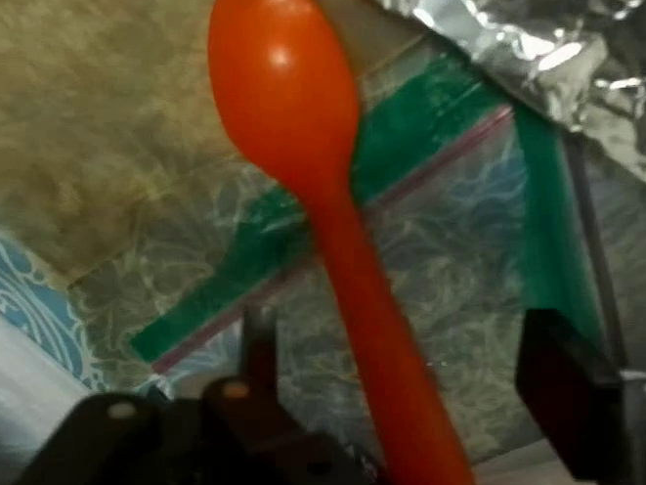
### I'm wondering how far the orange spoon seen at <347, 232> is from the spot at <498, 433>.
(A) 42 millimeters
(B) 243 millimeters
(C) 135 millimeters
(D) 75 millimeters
D

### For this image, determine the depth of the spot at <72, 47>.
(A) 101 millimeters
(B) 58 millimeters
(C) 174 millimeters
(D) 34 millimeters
C

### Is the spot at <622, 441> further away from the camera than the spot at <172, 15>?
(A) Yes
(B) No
B

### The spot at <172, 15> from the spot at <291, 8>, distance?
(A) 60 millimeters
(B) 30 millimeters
B

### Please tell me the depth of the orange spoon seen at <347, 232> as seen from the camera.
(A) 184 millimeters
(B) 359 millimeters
A

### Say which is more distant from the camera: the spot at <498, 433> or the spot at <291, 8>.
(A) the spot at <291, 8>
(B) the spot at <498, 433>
B

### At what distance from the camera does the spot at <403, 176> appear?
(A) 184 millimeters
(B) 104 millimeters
A

